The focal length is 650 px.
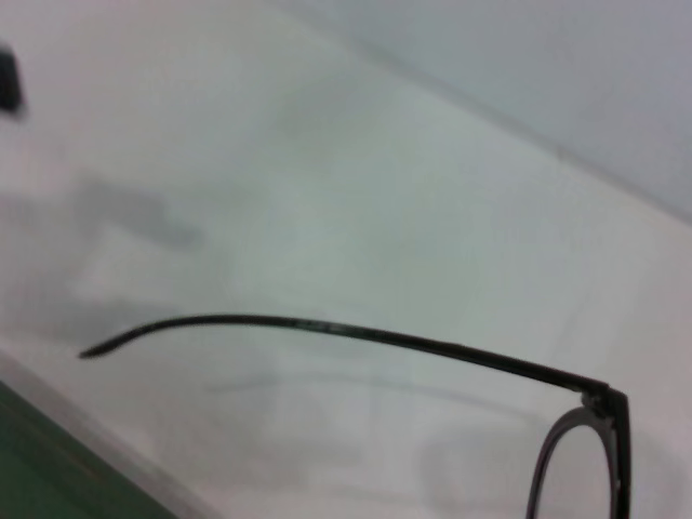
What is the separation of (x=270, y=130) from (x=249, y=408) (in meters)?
0.173

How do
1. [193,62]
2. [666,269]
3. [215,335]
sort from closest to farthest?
[215,335] < [666,269] < [193,62]

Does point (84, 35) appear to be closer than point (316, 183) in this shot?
No

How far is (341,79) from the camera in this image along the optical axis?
425mm

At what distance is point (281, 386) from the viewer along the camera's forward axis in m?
0.308

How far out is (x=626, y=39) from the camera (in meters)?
0.332

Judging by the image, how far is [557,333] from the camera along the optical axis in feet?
1.099

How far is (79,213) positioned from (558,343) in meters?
0.261

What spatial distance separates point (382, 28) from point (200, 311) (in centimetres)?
21.6

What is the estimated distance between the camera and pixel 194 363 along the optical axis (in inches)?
12.21

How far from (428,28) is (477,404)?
224 millimetres

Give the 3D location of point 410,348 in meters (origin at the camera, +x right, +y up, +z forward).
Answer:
(0.028, -0.043, 0.322)

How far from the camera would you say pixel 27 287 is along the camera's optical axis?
13.05 inches

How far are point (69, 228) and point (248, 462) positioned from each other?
0.160m

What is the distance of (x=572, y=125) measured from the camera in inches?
15.34

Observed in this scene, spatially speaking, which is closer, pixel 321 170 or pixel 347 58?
pixel 321 170

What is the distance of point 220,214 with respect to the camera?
1.173ft

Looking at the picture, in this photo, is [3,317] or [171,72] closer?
[3,317]

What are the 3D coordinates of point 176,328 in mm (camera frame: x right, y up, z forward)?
(-86, -32, 319)

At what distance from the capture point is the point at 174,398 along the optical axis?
304mm

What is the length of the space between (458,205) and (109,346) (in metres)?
0.198

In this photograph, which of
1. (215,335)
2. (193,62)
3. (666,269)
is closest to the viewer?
(215,335)

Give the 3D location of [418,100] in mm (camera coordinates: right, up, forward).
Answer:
(42, 103, 418)
